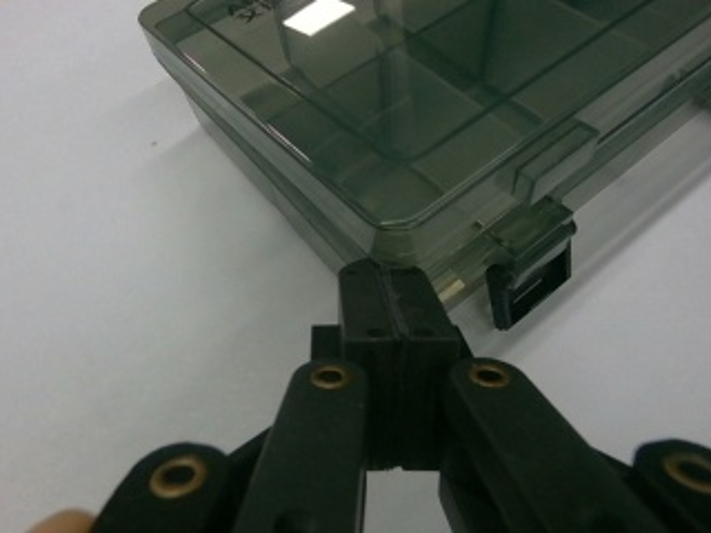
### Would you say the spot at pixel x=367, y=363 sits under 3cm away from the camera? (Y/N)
N

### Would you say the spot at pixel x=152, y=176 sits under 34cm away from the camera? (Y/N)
Y

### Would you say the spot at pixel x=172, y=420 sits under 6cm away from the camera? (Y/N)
N

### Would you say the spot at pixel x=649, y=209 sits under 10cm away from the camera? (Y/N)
N

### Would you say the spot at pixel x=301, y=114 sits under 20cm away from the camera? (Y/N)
Y

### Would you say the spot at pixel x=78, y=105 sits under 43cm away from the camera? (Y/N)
Y

